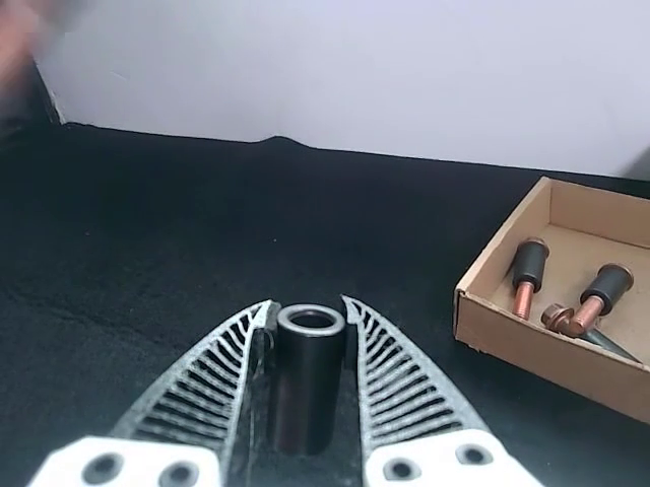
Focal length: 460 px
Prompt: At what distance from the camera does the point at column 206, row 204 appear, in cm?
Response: Estimated at 45.9 cm.

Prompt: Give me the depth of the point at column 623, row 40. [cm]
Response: Close to 36.4 cm.

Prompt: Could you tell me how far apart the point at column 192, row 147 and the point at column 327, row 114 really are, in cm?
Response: Looks like 18.6 cm.

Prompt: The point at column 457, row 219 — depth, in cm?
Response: Depth: 39.5 cm.

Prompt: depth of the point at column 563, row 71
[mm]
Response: The depth is 396 mm.

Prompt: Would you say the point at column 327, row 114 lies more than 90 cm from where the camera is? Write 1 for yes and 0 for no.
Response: 0

